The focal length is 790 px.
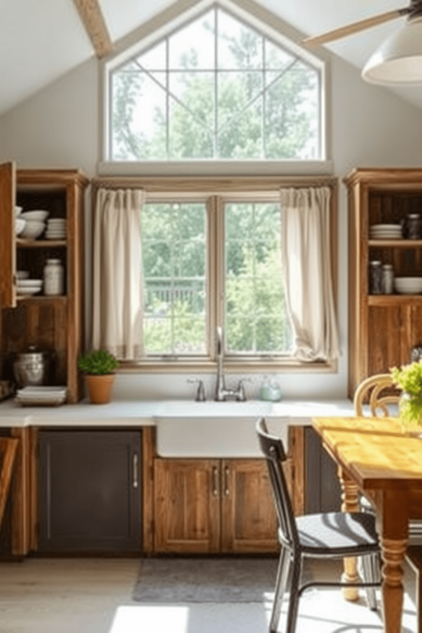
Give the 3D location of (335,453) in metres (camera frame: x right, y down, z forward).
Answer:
(0.48, 0.52, 3.00)

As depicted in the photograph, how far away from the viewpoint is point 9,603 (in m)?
3.59

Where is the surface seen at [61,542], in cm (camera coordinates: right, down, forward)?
(-80, 120, 417)

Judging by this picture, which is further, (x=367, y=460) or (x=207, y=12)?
(x=207, y=12)

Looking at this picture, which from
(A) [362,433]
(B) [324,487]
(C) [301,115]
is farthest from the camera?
(C) [301,115]

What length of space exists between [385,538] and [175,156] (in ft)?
9.87

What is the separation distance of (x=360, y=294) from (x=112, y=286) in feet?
4.85

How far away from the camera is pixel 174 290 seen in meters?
4.93

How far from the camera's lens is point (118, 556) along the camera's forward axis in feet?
13.9

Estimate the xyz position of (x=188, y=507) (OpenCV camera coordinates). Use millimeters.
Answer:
(-119, 1015, 4172)

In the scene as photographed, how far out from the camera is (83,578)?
3.93 m

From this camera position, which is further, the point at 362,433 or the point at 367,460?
the point at 362,433

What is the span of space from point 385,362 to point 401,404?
5.56 ft

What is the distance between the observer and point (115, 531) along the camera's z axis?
4168 mm

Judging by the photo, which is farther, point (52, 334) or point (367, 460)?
point (52, 334)

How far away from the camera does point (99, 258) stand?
477 centimetres

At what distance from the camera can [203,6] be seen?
16.2ft

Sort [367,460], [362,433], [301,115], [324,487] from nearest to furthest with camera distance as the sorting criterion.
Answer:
[367,460] < [362,433] < [324,487] < [301,115]

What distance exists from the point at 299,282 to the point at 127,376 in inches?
47.2

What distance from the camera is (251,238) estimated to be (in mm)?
4898

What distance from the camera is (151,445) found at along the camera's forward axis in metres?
4.16

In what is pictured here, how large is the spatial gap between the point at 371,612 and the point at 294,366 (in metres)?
1.69

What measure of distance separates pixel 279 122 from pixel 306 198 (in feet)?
1.83
